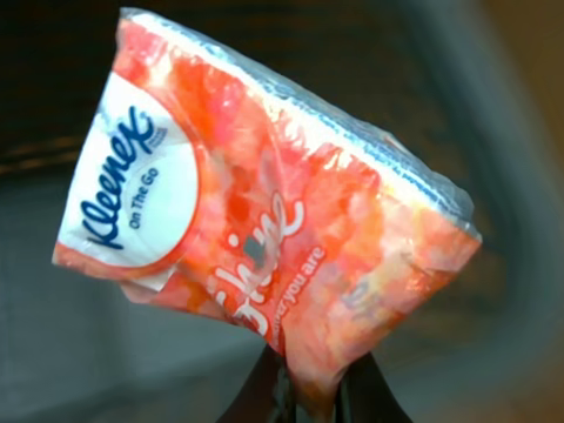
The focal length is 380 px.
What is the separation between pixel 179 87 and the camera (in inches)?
3.02

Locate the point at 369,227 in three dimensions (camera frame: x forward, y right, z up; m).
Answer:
(0.066, 0.016, -0.003)

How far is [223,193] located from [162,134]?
0.017 m

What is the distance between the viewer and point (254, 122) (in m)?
0.073

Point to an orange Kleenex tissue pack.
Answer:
[261, 223]

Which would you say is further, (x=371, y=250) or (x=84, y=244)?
(x=84, y=244)

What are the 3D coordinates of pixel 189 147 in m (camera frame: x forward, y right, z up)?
(0.080, -0.019, 0.013)

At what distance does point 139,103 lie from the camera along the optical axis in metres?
0.078

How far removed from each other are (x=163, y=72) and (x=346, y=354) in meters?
0.064

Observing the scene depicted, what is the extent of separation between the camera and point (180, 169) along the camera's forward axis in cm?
8.2

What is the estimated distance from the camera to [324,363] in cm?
7.3

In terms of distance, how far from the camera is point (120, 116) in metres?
0.079

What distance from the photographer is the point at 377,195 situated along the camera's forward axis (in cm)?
6.5

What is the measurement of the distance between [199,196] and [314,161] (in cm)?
2.7

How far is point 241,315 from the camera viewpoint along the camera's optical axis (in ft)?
0.274
